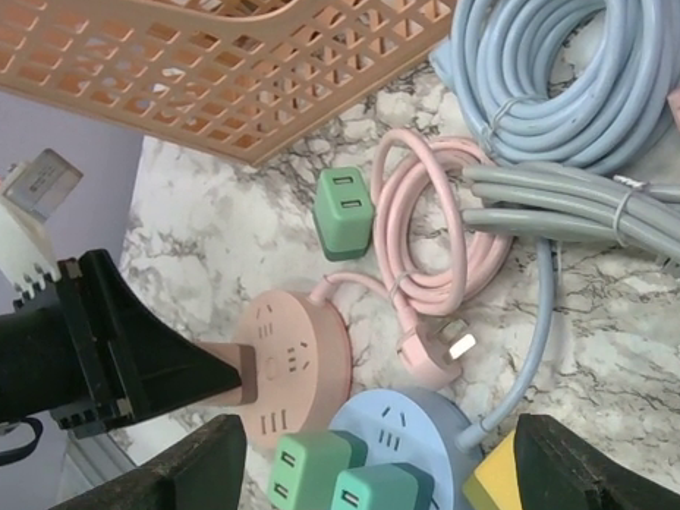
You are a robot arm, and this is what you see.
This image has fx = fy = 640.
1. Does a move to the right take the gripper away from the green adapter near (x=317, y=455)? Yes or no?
Yes
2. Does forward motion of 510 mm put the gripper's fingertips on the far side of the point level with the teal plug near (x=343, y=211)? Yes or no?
Yes
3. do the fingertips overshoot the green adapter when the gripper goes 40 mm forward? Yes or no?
No
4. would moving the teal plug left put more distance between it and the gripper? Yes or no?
Yes
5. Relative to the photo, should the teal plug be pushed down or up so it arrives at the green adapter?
Down
